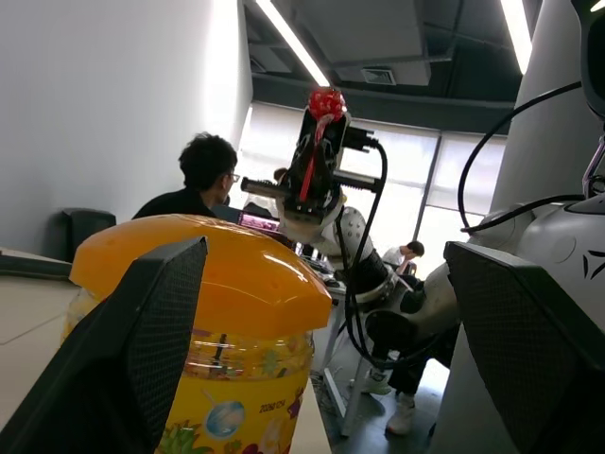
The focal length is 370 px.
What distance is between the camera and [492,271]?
0.081 m

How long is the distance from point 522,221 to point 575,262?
0.112 m

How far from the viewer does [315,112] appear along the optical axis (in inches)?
13.18

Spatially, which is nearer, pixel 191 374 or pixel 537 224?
pixel 191 374

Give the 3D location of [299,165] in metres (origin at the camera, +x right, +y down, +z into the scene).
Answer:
(-0.002, -0.060, 0.357)

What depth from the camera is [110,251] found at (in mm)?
168

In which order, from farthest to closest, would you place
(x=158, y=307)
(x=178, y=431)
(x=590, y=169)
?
1. (x=590, y=169)
2. (x=178, y=431)
3. (x=158, y=307)

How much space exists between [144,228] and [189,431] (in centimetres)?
9.7

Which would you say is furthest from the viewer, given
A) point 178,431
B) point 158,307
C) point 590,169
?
point 590,169

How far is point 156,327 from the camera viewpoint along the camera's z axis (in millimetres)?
68

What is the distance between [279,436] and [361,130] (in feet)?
0.924

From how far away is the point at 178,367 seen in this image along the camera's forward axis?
8.0 cm

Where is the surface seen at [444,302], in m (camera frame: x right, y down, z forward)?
(0.163, 0.084, 0.420)

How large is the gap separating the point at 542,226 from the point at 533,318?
0.901ft

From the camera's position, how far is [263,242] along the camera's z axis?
19.9 cm

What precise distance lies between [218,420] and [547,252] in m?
0.246

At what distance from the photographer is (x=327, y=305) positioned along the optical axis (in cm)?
19.5

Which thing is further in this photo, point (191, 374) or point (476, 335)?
point (191, 374)

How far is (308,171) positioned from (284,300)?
0.660ft

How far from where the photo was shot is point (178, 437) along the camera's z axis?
15.1cm

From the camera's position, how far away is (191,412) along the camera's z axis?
0.152m

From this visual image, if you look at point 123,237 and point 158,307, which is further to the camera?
point 123,237

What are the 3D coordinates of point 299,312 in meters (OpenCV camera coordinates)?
(-0.001, 0.040, 0.176)
